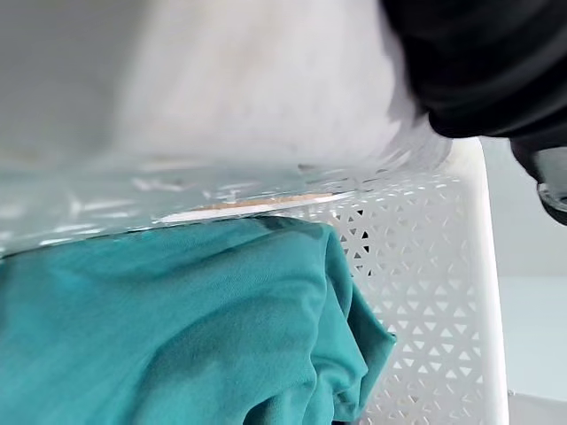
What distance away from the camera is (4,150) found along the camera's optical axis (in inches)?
1.96

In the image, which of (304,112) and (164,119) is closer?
(164,119)

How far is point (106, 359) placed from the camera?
0.069 metres

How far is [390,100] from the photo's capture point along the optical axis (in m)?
0.091

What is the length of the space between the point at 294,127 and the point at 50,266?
0.258ft

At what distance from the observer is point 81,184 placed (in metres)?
0.049

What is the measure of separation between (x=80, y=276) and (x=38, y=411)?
0.033 meters

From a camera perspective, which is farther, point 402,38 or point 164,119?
point 402,38

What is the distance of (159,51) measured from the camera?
5.2cm

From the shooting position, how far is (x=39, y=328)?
65mm

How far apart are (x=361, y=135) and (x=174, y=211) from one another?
6.5 cm

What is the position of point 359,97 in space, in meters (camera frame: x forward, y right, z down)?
(0.086, 0.022, -0.039)

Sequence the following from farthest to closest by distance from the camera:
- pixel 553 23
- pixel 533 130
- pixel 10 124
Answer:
pixel 533 130, pixel 553 23, pixel 10 124

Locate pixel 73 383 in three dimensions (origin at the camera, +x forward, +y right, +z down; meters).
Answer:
(0.064, -0.053, 0.040)

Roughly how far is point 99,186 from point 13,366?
4.8 cm

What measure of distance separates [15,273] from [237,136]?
2.71 inches

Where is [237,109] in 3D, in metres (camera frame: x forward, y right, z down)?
(0.064, -0.013, -0.027)

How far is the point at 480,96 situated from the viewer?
8.1 centimetres

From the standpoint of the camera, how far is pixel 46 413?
6.2 centimetres

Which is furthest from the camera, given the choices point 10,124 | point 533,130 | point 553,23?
point 533,130

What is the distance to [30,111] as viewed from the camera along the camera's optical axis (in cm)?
4.9

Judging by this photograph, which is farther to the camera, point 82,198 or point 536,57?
point 536,57
